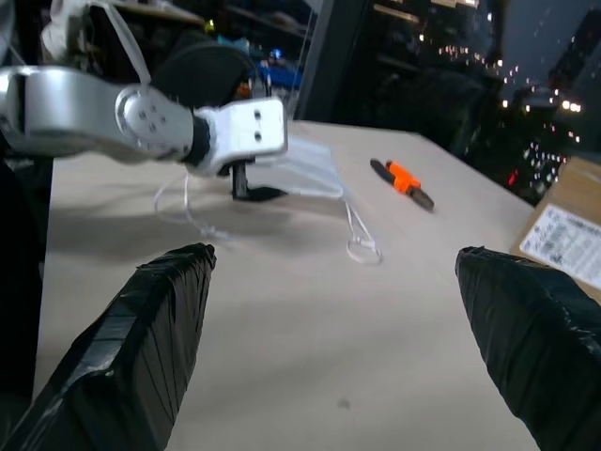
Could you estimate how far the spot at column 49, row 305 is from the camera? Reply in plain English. It's roughly 26.1 cm from the lens.
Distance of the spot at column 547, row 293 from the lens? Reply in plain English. Around 6.8 cm.
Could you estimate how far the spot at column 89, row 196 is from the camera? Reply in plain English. Close to 37.1 cm.
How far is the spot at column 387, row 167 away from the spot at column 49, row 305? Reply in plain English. About 52.3 cm, straight-line.
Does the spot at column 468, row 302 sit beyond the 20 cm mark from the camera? no
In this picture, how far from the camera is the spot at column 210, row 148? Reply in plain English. Maybe 34.5 cm.
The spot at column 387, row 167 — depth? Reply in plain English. Its depth is about 63.3 cm.
